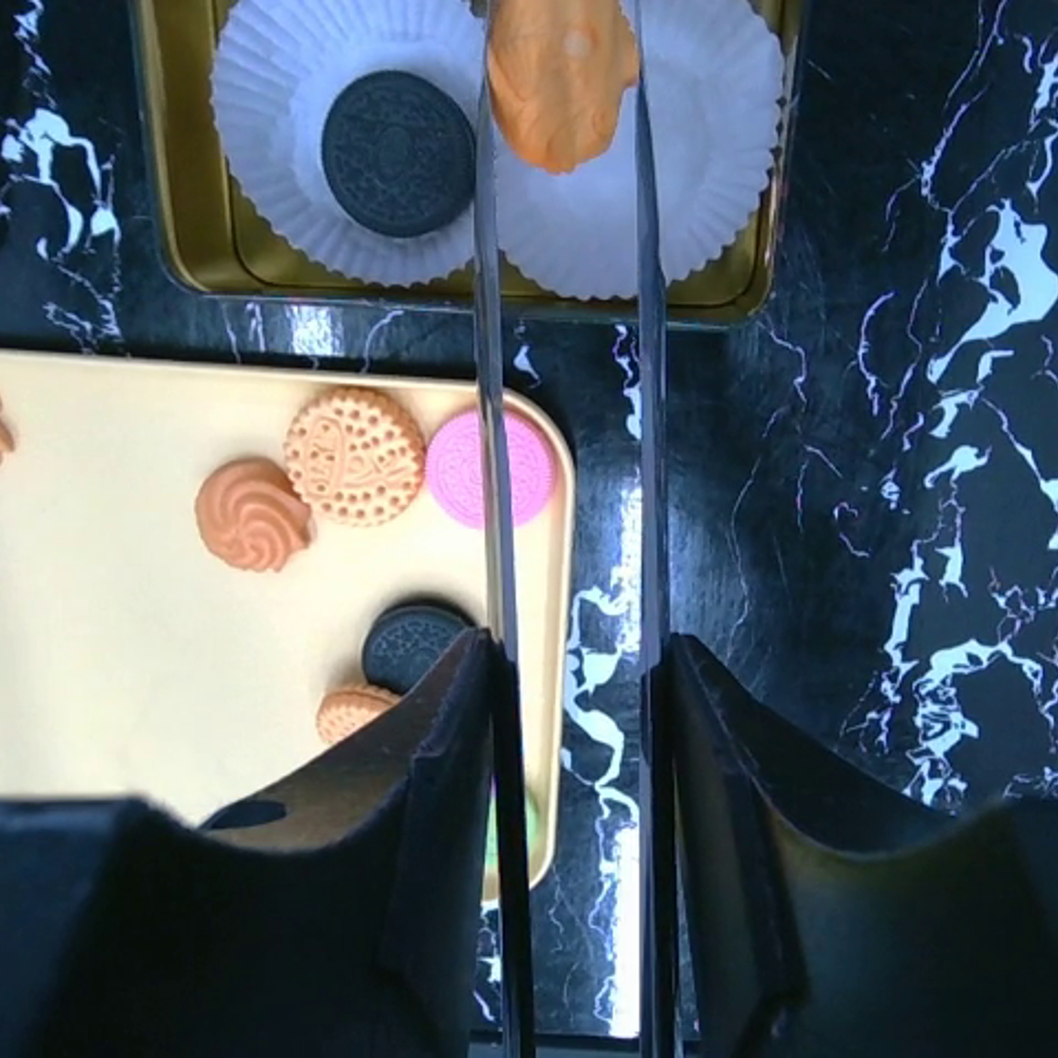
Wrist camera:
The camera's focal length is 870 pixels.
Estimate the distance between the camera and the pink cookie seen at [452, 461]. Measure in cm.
Around 29.6 centimeters.
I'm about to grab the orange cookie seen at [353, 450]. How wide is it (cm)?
Around 4.8 centimeters across.
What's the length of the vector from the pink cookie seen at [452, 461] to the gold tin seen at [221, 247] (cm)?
It comes to 9.9 centimeters.
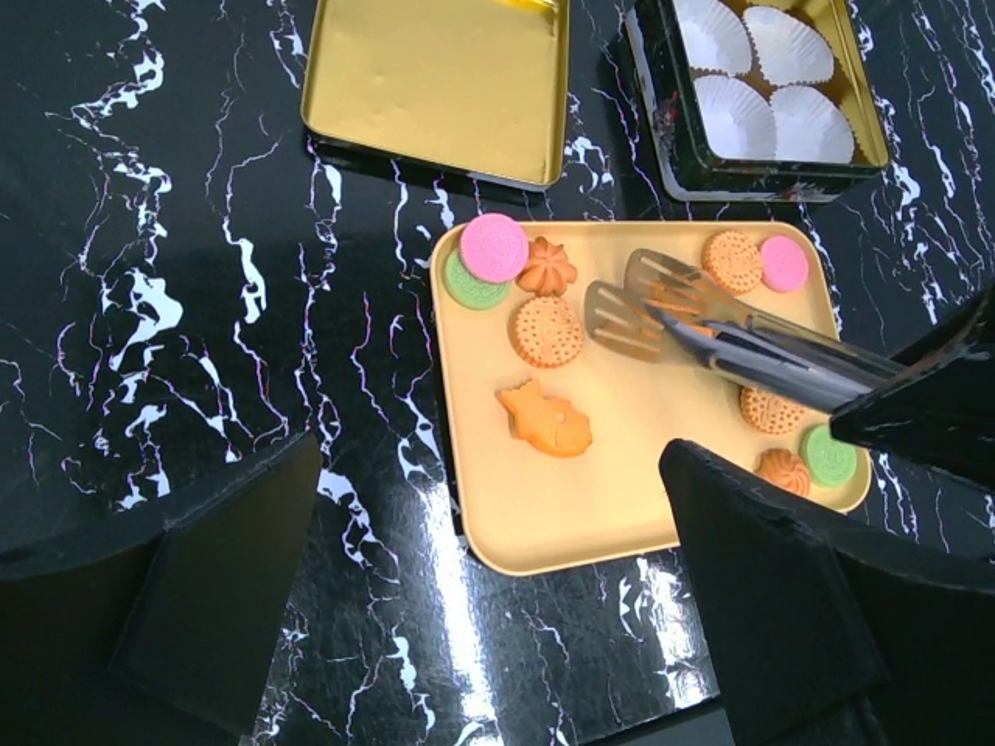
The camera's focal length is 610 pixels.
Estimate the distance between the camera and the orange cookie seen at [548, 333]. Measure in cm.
Around 39.0 centimeters.
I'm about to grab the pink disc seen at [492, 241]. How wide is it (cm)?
Around 4.3 centimeters across.
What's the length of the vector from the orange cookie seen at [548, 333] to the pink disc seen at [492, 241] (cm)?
It comes to 6.8 centimeters.
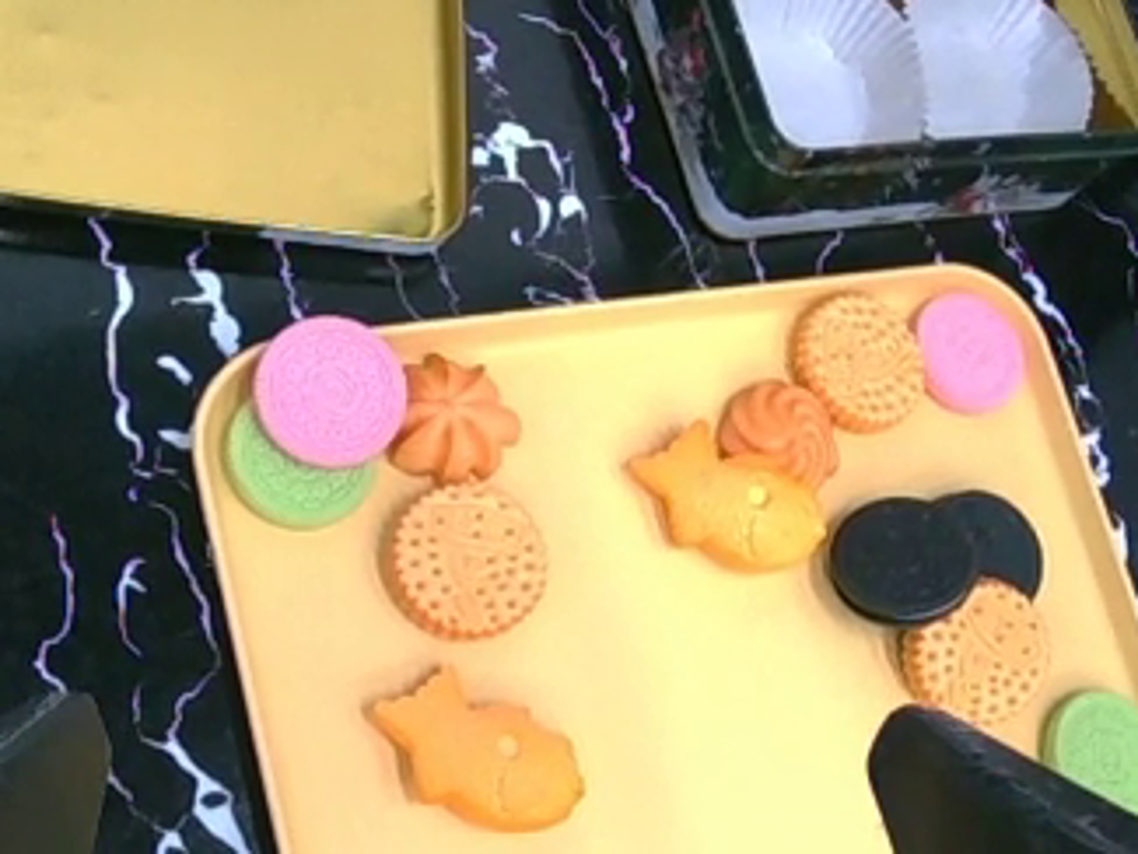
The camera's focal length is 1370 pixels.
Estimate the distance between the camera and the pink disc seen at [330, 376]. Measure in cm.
Around 39.6 centimeters.
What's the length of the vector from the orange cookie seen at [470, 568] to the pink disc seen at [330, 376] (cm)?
It comes to 6.9 centimeters.
